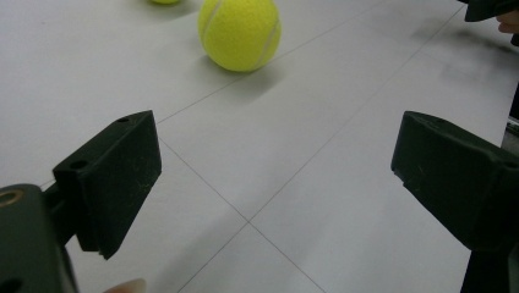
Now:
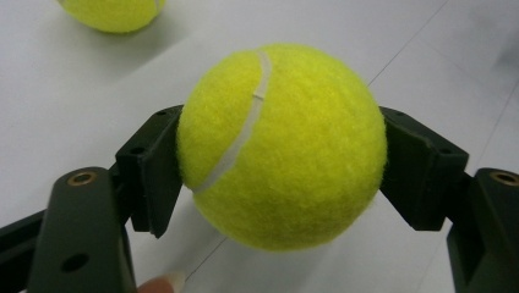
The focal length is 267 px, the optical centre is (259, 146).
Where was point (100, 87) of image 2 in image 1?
[152, 25]
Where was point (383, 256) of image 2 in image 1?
[326, 105]
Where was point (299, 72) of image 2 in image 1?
out of view
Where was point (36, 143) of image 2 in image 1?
[116, 42]
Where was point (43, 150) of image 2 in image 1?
[120, 45]
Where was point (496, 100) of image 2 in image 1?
[410, 50]
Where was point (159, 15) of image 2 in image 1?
[186, 0]
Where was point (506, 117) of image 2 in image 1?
[417, 58]
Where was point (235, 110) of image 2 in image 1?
out of view
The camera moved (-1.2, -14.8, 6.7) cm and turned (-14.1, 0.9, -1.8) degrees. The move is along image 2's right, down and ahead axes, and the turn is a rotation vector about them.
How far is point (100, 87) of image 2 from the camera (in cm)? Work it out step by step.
In image 1: (152, 25)
Lens distortion: small
With the camera's turn undone = (152, 25) rotated by (14.1, -0.9, 1.8) degrees = (134, -72)
Parallax in y = -72 - 87 = -159 px
Pixels from centre = -72 - 146 = -218 px
Depth = (focal length * move down - pixels from centre * move ahead) / parallax = (267 * (-14.8) - (-218) * 6.7) / (-159) = (-3951.6 - (-1460.6)) / (-159) = -2491 / (-159) = 15.7 cm
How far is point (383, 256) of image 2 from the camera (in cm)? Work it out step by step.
In image 1: (326, 105)
Lens distortion: small
With the camera's turn undone = (326, 105) rotated by (14.1, -0.9, 1.8) degrees = (329, 36)
Parallax in y = 36 - 256 = -220 px
Pixels from centre = 36 - 146 = -110 px
Depth = (focal length * move down - pixels from centre * move ahead) / parallax = (267 * (-14.8) - (-110) * 6.7) / (-220) = (-3951.6 - (-737)) / (-220) = -3214.6 / (-220) = 14.6 cm
